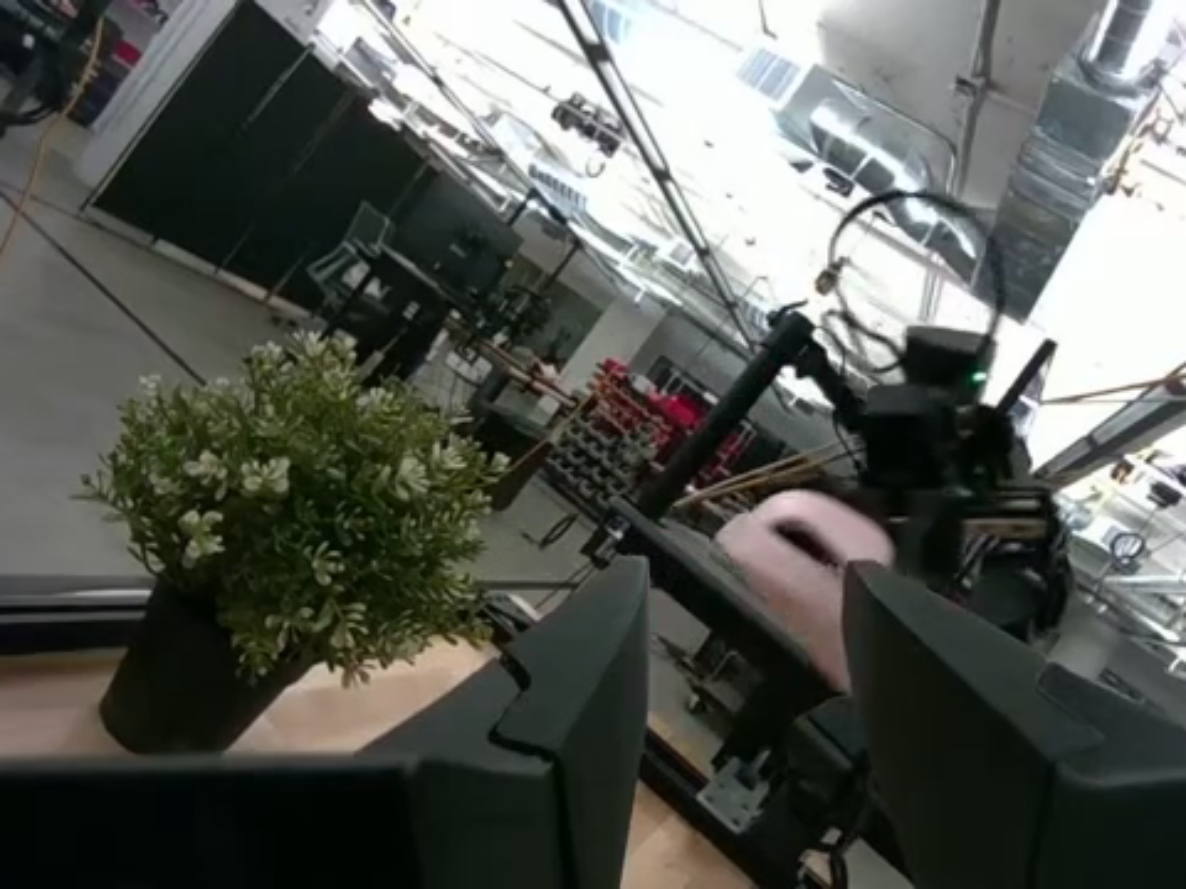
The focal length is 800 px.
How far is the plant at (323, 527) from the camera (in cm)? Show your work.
Physical size ≈ 19.2 cm
Edges: (143, 387), (462, 636)
Size in the image = √((462 − 143)² + (636 − 387)²) = 405 px
Distance from the camera = focal length × physical size / size in the image = 800 × 19.2 / 405 = 37.9 cm
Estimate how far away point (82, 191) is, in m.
3.814
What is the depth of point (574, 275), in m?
4.753
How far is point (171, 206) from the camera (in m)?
3.936
